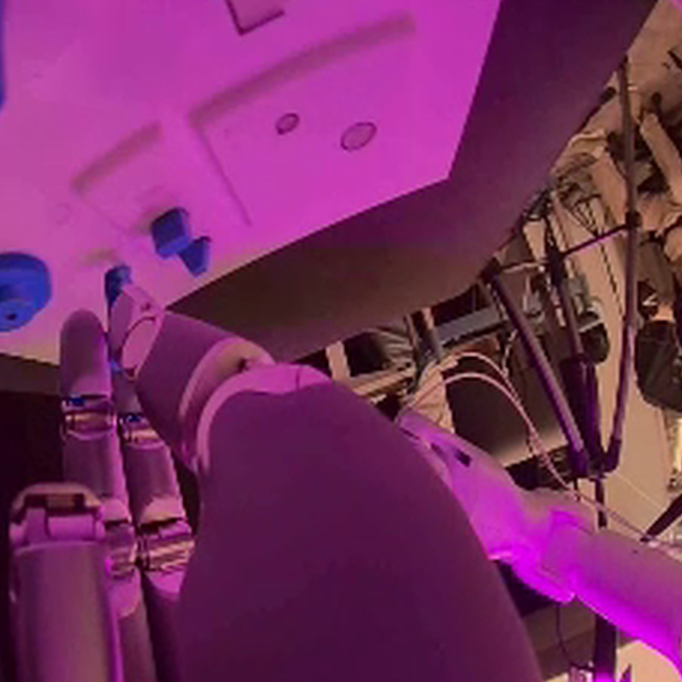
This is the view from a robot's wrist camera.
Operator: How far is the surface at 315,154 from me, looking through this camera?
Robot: 23.8 cm
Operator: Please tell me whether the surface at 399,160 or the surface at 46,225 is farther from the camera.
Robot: The surface at 399,160
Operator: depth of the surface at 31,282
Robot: 18.9 cm
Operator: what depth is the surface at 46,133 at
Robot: 13.5 cm
